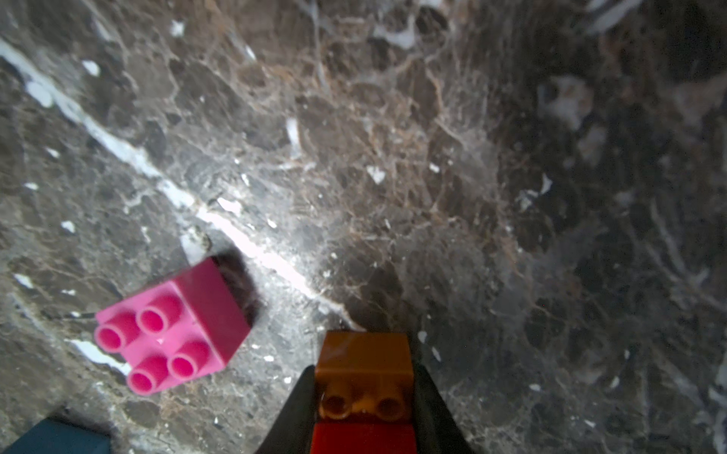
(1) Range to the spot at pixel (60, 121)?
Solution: 0.084 m
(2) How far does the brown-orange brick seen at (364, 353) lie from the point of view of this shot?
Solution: 0.088 m
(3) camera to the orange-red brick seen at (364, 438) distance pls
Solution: 0.078 m
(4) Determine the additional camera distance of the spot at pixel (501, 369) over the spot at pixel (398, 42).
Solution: 0.027 m
